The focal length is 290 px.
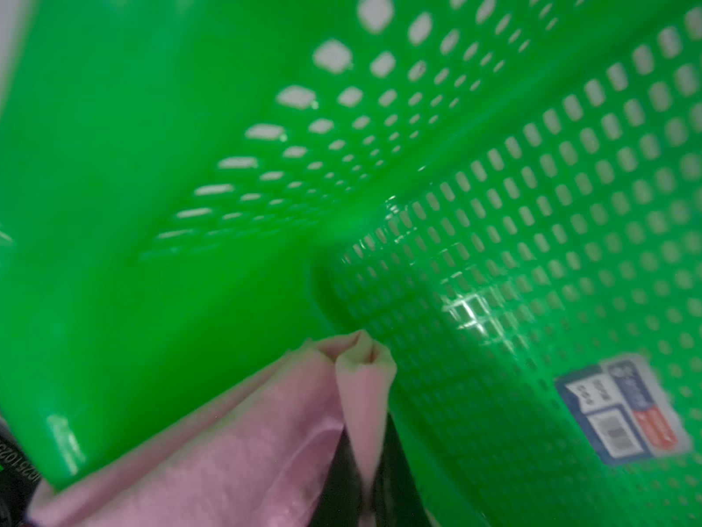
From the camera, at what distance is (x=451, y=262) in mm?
153

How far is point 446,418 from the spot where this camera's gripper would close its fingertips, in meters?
0.118

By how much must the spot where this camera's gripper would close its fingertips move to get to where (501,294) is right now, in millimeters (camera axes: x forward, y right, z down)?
(55, 73, -34)

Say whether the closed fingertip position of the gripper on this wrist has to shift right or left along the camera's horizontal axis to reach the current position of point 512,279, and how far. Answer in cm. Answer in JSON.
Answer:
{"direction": "right", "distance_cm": 7.7}

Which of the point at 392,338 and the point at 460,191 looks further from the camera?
the point at 392,338

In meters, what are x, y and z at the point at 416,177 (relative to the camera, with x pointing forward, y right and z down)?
(0.143, 0.033, -0.040)

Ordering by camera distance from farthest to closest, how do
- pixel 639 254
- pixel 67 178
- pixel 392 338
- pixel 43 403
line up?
pixel 392 338, pixel 639 254, pixel 43 403, pixel 67 178

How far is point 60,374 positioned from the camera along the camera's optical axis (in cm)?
7.7

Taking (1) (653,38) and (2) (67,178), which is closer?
(2) (67,178)

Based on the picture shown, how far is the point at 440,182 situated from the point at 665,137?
92 mm

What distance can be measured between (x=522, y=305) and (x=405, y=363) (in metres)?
0.076

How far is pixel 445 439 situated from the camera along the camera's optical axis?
0.641ft

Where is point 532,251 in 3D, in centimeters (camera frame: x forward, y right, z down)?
(14.1, 9.1, -0.6)

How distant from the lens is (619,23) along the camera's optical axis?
0.344 feet

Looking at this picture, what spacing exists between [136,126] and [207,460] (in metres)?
0.077

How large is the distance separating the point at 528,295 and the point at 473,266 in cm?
3.2

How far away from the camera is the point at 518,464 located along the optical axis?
18.3cm

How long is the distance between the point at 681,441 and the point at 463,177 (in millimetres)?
177

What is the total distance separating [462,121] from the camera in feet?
0.422

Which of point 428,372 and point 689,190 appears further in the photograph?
point 428,372

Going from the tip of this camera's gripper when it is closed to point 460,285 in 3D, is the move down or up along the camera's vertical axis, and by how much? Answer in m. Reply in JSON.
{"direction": "up", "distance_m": 0.038}

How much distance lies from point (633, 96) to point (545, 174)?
1.58 inches

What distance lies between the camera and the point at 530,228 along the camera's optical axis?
138 millimetres

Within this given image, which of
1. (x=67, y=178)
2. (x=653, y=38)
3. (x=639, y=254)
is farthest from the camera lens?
(x=639, y=254)

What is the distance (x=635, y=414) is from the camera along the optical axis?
0.148 metres

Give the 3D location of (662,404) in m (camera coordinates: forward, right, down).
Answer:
(0.143, 0.163, 0.069)

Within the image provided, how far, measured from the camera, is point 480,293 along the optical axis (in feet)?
0.505
